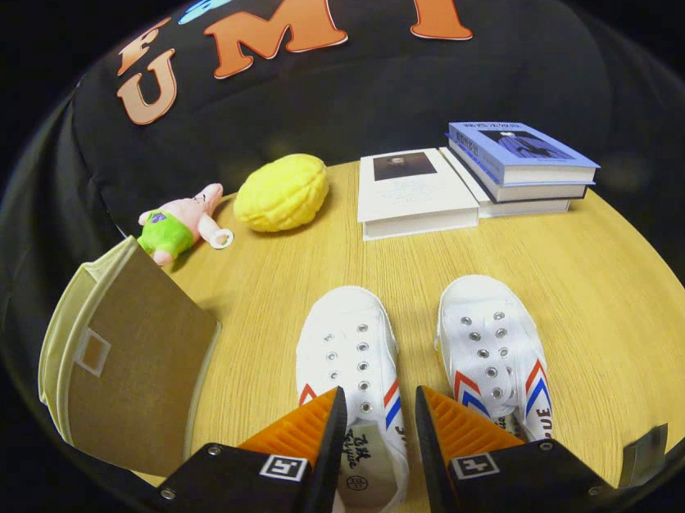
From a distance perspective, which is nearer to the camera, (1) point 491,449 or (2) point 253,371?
(1) point 491,449

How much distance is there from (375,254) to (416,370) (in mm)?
185

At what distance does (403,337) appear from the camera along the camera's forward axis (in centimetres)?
24.6

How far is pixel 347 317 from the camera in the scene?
0.710ft

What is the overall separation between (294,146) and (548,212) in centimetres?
64.3

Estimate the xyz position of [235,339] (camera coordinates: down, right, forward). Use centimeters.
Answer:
(11.2, -13.6, 30.1)

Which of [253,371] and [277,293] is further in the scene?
[277,293]

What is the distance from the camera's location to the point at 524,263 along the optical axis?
0.889ft

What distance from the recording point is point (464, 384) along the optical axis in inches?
5.74

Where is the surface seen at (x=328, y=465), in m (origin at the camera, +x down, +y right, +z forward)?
(0.087, -0.009, 0.070)

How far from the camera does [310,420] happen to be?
0.337 feet

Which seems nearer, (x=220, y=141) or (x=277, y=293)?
(x=277, y=293)

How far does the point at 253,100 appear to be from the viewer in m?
0.582

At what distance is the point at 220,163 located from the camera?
72.7cm

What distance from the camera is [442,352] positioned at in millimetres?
185

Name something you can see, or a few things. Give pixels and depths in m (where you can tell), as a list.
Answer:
- yellow lumpy cushion [282, 192]: 0.389 m
- storage box [128, 368]
- white book [415, 192]: 0.387 m

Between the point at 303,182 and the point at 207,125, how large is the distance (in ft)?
1.722

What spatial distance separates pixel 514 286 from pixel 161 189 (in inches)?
41.49
